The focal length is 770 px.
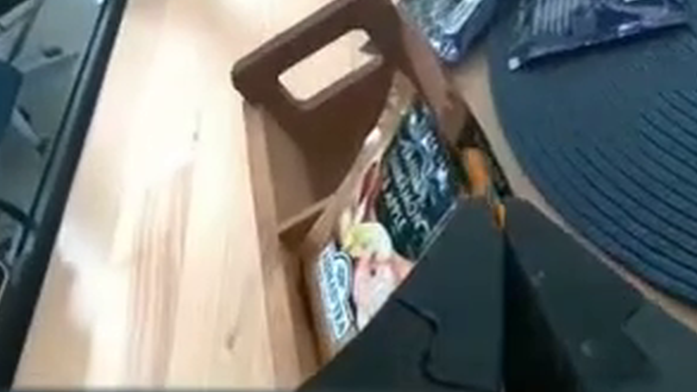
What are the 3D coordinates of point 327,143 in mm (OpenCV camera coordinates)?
(-8, -22, 327)

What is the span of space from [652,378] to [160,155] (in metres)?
0.40

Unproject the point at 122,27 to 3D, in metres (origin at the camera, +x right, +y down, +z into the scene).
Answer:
(-0.167, -0.127, 0.589)

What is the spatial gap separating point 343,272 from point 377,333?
16.0 cm

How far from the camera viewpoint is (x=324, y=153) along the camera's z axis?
1.075 feet

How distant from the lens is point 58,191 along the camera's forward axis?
471mm

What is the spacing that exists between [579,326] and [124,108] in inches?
18.04

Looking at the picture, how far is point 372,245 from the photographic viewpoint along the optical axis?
21.7 centimetres

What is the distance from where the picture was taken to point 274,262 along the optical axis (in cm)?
25.3

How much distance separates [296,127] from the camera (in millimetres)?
322

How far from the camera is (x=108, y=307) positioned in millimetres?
371

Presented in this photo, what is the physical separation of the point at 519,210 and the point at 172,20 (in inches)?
19.05

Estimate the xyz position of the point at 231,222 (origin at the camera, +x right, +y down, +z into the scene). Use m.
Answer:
(-0.051, 0.011, 0.359)

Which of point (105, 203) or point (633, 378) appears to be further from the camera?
point (105, 203)

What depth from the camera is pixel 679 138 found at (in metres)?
0.25

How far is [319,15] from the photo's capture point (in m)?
0.30

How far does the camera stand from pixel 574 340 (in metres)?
0.07

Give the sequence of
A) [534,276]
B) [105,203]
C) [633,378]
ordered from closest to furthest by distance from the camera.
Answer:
[633,378] < [534,276] < [105,203]

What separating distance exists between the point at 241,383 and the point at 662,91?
18.5 centimetres

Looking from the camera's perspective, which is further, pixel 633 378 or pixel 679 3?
pixel 679 3

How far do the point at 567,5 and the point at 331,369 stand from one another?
28.8cm

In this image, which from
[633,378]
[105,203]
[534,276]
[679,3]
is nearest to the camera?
[633,378]

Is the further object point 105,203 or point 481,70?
point 105,203
